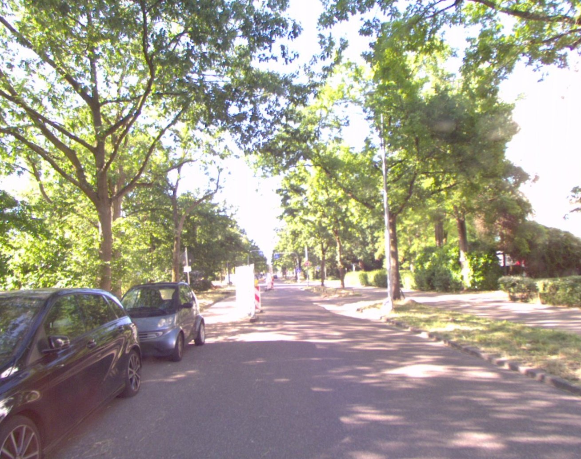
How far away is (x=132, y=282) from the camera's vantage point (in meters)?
23.5

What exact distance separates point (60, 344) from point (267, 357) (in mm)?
4863

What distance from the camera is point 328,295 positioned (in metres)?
29.3

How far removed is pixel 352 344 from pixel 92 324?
252 inches

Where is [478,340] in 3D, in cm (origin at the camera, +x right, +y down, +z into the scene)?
(427, 252, 905)

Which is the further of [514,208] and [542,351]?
[514,208]

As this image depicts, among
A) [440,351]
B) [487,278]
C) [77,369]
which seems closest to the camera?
[77,369]

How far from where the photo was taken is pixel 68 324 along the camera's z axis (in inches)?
158

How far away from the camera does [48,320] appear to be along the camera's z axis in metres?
3.71

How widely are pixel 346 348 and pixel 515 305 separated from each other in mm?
10438

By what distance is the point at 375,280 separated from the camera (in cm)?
3910

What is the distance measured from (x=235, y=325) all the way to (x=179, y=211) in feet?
57.3

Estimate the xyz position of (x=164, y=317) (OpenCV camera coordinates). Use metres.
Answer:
(-2.42, 1.70, 7.57)

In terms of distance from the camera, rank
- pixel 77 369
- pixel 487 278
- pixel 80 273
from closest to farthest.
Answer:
pixel 77 369, pixel 80 273, pixel 487 278

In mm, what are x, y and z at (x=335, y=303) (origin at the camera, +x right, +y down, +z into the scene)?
(2629, 4338, 23276)

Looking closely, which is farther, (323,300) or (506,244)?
(323,300)

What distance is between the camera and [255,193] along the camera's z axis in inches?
724

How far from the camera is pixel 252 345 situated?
954cm

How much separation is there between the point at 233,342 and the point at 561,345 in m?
7.29

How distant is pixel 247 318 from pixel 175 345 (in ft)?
28.0

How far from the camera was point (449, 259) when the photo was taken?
24.1 m

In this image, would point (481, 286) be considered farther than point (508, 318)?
Yes

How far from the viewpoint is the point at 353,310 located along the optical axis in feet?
60.2
